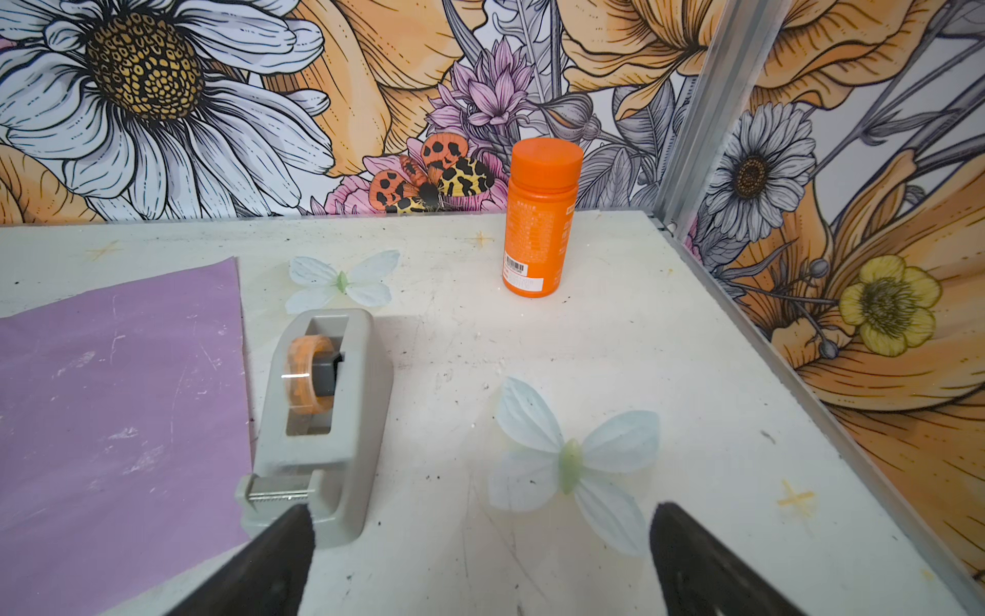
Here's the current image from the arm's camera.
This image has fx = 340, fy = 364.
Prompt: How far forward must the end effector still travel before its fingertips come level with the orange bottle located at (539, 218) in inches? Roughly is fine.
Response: 8

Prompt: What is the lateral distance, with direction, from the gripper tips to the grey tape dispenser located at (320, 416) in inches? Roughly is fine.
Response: left by 3

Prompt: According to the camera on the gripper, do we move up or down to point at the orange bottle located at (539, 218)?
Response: up

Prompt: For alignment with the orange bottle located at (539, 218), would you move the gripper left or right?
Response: right

